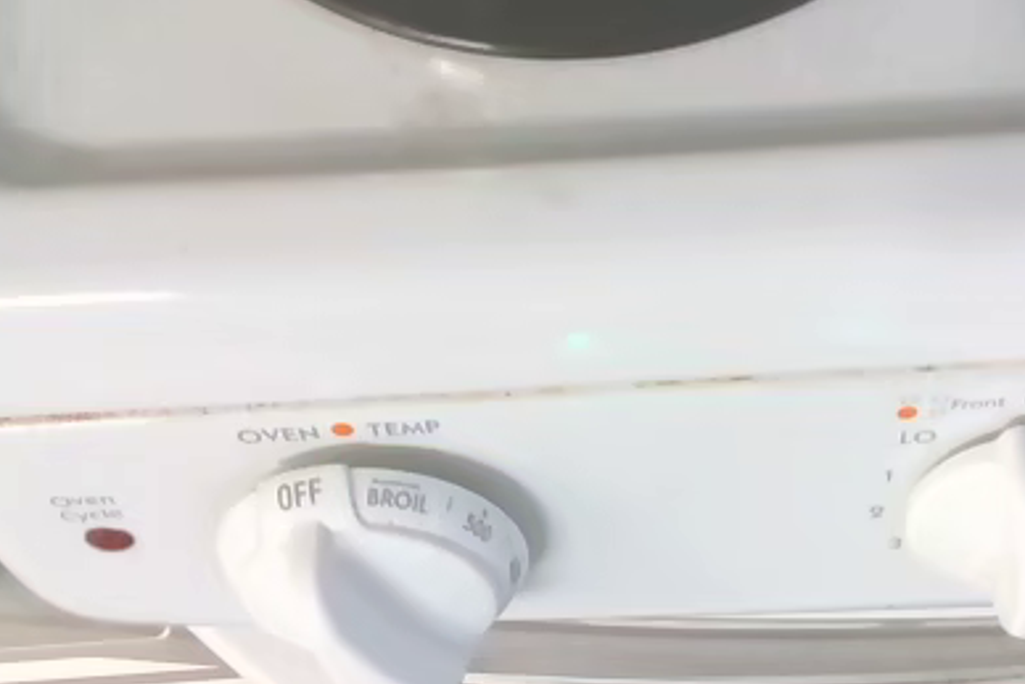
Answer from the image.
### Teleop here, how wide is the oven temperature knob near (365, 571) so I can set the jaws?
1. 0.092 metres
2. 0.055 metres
2. 0.055 metres

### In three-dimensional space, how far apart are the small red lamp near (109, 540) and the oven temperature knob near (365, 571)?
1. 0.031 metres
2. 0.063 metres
2. 0.063 metres

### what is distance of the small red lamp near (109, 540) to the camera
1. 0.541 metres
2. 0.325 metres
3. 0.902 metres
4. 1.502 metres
2. 0.325 metres

